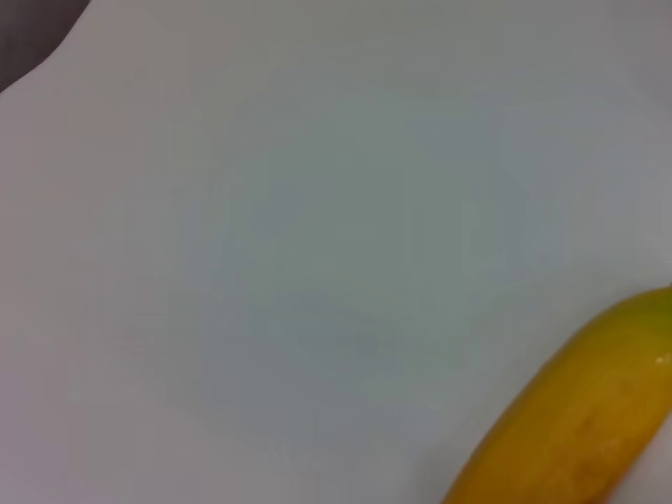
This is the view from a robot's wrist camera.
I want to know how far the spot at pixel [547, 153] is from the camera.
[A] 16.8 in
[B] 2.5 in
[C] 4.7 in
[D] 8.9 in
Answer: D
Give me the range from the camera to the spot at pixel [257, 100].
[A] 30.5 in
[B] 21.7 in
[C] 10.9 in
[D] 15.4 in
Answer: C
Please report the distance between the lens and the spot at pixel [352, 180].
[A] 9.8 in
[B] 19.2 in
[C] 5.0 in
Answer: A
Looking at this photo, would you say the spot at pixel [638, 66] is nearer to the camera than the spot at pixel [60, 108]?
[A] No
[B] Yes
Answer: B
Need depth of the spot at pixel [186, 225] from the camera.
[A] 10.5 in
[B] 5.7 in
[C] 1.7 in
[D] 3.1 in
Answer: A
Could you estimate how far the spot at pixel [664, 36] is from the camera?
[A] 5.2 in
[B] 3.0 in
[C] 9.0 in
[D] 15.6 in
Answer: C
